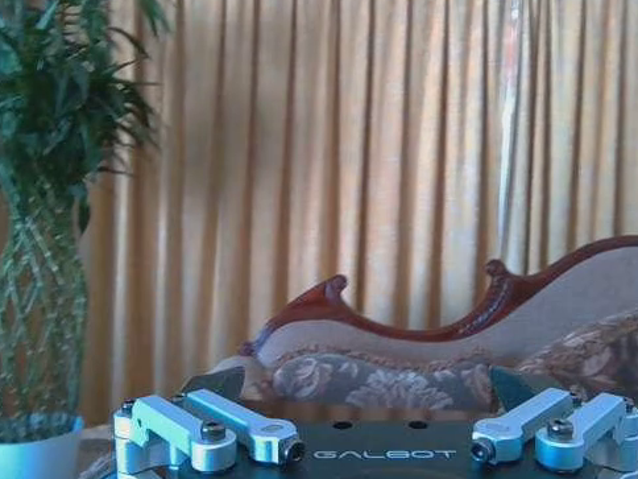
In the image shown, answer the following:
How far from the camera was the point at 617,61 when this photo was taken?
228.9 cm

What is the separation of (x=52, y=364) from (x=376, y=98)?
66.25 inches

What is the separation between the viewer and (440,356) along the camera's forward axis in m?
1.674

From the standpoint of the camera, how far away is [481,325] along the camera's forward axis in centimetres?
179.1

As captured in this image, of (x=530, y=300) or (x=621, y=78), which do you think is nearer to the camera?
(x=530, y=300)

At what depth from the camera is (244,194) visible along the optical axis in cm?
240.3

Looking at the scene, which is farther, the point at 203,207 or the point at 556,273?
the point at 203,207

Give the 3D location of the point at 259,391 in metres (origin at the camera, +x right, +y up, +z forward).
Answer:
(-0.174, -0.444, 1.511)

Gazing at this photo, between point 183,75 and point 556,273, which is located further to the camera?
point 183,75

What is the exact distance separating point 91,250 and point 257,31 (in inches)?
49.49

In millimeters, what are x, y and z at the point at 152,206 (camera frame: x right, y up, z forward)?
(-763, 150, 2423)

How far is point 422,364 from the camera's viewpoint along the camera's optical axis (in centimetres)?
162.0

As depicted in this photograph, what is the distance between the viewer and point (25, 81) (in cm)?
162.7

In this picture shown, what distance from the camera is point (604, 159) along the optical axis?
2286mm

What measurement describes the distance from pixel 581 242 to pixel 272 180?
1.427 m

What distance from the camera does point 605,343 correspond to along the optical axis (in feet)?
4.923

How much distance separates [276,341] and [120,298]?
3.259 ft

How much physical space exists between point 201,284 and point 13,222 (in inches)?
34.33

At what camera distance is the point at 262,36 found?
238.9 centimetres

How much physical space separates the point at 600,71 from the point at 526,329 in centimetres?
132.8

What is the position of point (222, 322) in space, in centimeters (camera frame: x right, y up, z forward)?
(-44.8, -38.7, 242.4)
